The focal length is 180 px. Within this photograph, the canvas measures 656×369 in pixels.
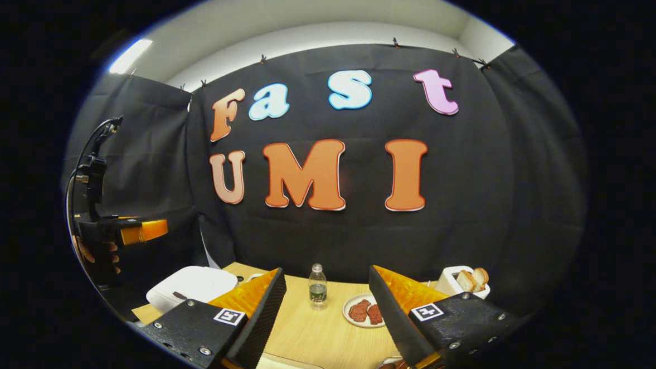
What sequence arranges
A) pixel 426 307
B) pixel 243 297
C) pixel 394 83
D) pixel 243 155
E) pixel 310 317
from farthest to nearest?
pixel 243 155 > pixel 394 83 > pixel 310 317 > pixel 243 297 > pixel 426 307

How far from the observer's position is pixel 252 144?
79.5 centimetres

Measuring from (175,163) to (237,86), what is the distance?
26.47 inches

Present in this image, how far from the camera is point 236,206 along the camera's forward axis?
85.1cm

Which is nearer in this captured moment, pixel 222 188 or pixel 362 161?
pixel 362 161

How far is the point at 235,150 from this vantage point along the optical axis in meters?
0.824

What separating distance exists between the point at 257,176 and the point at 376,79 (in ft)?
2.451

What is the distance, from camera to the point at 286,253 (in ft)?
2.603

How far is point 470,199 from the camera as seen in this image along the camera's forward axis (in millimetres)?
586

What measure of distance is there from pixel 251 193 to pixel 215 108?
2.171 ft

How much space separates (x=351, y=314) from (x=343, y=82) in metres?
1.028

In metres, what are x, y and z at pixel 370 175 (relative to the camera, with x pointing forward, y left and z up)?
(0.682, -0.165, 0.039)

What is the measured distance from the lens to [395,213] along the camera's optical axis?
669 mm

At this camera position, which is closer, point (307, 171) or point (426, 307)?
point (426, 307)

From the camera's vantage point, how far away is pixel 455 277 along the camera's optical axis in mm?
403

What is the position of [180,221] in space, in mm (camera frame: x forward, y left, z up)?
(821, 930, -254)

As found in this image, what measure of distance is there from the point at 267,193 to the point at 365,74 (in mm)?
769

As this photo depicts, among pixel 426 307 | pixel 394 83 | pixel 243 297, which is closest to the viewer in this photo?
pixel 426 307

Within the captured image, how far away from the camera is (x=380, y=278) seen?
116mm

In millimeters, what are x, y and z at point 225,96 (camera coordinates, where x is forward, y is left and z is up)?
(834, 614, 614)

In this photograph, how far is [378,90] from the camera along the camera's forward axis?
2.135ft

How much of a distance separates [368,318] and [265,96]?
1.152 metres

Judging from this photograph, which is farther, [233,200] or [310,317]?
[233,200]
